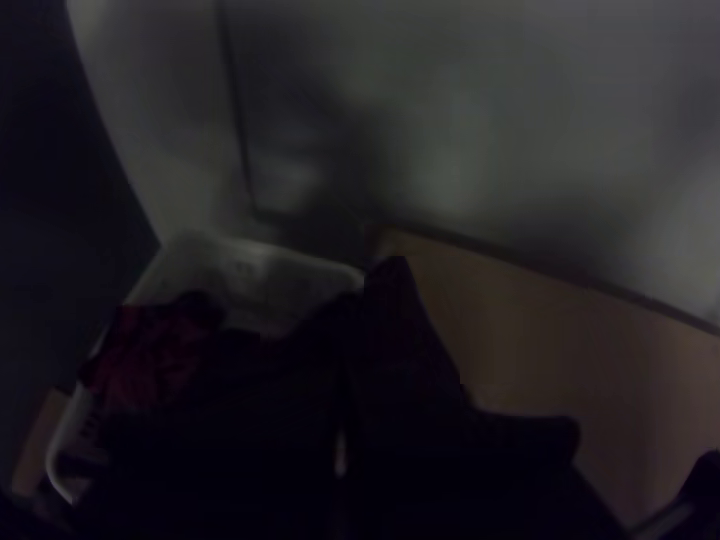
(1) From the camera, how far is pixel x=332, y=191?
Solution: 30.9 in
(2) How far back from the lens is pixel x=431, y=83?
Solution: 20.4 in
(3) Out of pixel x=440, y=60 and pixel x=533, y=246, which one is the farther away?
Solution: pixel x=533, y=246
(4) Camera distance of pixel x=299, y=45?
Solution: 20.7 in
